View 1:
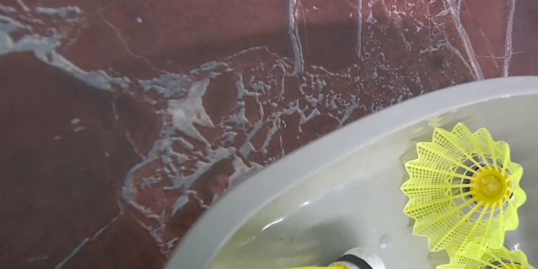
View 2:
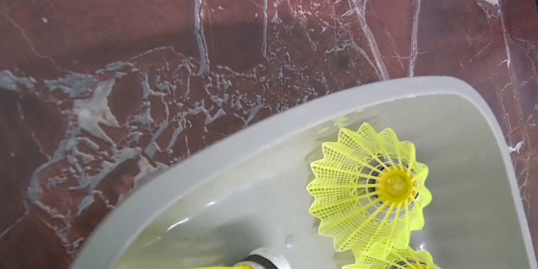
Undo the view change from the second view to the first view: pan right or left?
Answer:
right
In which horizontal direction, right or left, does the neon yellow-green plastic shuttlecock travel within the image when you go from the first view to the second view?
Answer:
left
